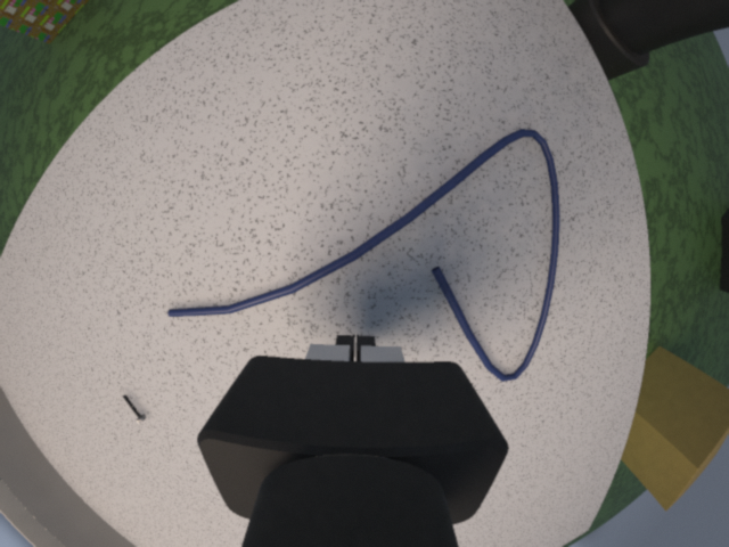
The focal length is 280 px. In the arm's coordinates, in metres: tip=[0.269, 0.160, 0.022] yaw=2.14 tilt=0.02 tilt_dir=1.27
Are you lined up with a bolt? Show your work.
Bolt: at (140, 416)
Going straight down, the gripper lands at: (355, 337)
Gap right in the image ≈ -0.207 m
Gap up in the image ≈ -0.104 m
Image right, in the arm's axes = (cos(yaw), sin(yaw)) = (cos(2.14), sin(2.14)) = (-0.539, 0.842)
Image up, in the arm's axes = (-sin(yaw), cos(yaw)) = (-0.842, -0.539)
Move = gap right * image right + gap up * image up = -0.207 * (-0.539, 0.842) + (-0.104) * (-0.842, -0.539) = (0.199, -0.118) m
Target = tip + move = (0.269, 0.160) + (0.199, -0.118) = (0.468, 0.042) m
Length of the move = sqrt(0.199^2 + (-0.118)^2) = 0.231 m
Lined up (within 0.02 m)? 0.231 >= 0.02, so no
